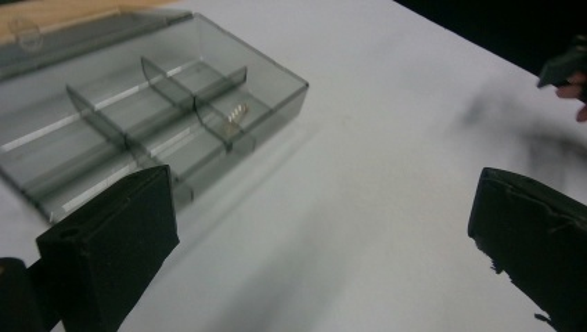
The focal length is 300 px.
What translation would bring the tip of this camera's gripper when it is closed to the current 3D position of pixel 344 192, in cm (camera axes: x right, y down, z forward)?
(3.0, 1.3, 12.2)

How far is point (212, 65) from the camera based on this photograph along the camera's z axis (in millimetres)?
288

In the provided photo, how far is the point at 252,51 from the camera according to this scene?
247 mm

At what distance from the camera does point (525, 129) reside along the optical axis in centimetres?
35.6

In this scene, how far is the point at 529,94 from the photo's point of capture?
0.412 metres

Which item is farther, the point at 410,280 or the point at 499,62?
the point at 499,62

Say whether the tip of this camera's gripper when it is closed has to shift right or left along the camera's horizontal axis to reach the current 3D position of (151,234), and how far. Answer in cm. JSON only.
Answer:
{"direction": "left", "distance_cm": 4.5}

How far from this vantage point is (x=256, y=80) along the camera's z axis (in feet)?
0.868

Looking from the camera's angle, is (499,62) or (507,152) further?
(499,62)

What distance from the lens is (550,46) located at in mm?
502

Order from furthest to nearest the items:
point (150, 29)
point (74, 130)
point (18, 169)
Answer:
point (150, 29)
point (74, 130)
point (18, 169)

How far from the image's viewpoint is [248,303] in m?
0.172

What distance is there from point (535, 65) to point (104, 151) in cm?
65.6

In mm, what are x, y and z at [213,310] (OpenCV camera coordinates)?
(-44, 80, 166)

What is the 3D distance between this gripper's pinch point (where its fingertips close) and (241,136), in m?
0.095

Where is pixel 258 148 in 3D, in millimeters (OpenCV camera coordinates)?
(-29, -14, 243)

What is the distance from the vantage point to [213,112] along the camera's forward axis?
0.253m

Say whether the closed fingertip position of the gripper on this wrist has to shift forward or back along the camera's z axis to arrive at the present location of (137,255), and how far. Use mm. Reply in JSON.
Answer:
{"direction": "back", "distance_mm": 44}

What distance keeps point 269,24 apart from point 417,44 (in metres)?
0.214

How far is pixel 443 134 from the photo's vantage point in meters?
0.312

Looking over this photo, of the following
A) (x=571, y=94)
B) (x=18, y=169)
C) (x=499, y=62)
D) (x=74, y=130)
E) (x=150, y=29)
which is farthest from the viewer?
(x=499, y=62)

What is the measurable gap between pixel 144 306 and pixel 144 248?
112 millimetres

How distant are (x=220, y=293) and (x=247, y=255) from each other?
27 mm

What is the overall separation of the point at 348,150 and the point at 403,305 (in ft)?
0.424

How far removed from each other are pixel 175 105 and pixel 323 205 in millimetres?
143

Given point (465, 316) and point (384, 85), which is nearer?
point (465, 316)

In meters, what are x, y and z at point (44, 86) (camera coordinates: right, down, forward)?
(-0.163, -0.053, 0.196)
